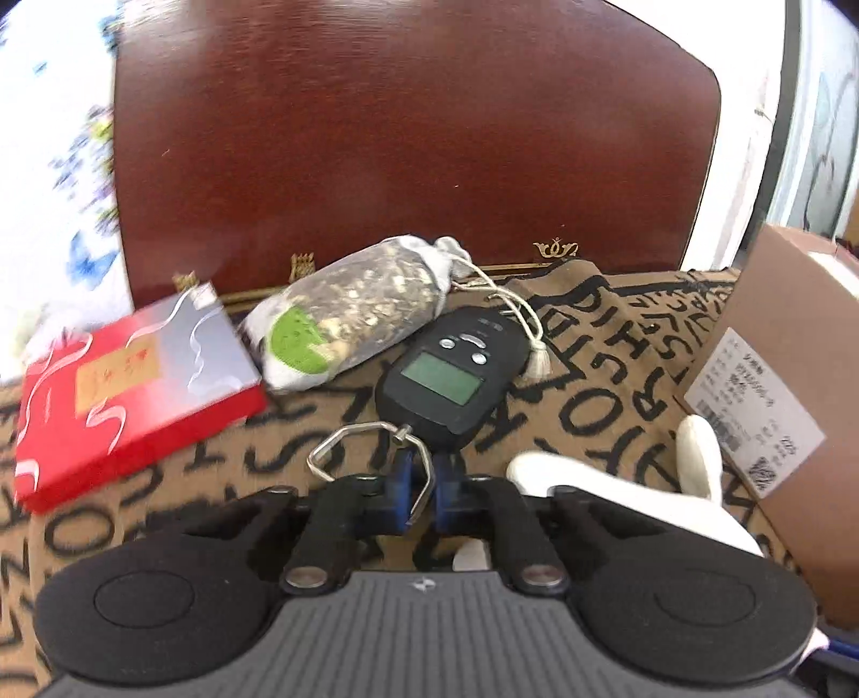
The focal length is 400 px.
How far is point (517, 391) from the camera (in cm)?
19.7
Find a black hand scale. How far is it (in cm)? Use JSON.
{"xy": [449, 373], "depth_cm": 16.9}
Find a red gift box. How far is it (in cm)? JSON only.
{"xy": [135, 390], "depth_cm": 14.8}
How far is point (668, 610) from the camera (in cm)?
4.3
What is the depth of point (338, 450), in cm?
16.5
